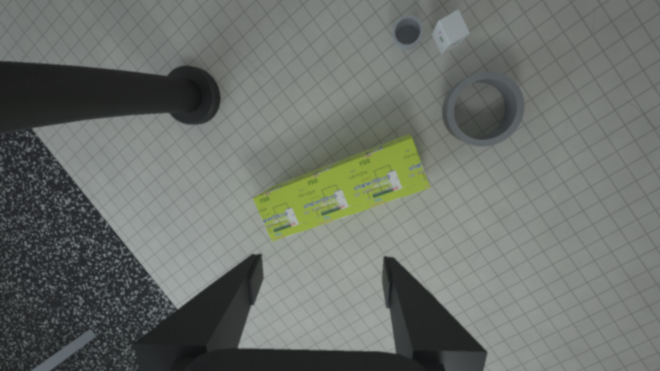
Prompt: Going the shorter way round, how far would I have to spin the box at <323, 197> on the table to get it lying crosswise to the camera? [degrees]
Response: 22°

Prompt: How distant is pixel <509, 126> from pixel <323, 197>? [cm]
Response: 25.8 cm

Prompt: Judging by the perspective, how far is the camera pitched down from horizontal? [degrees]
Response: 73°

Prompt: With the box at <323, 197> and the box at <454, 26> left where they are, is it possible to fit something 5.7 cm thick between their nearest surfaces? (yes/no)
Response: yes

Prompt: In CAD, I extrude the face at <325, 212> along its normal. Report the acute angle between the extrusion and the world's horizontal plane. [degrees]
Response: 90°

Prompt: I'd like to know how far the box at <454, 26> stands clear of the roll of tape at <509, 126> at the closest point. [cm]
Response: 4.4 cm

